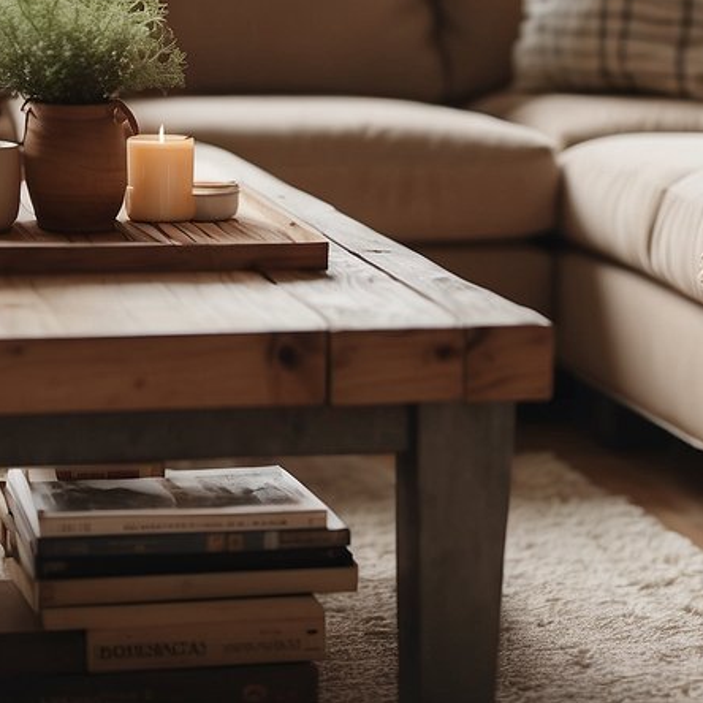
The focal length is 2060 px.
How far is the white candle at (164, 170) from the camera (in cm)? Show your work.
Edges: (160, 128), (160, 222)
Actual size ≈ 9.8 cm
Size in pixels = 222 − 128 = 94 px
Depth = focal length × actual size / size in pixels = 2060 × 9.8 / 94 = 214.8 cm
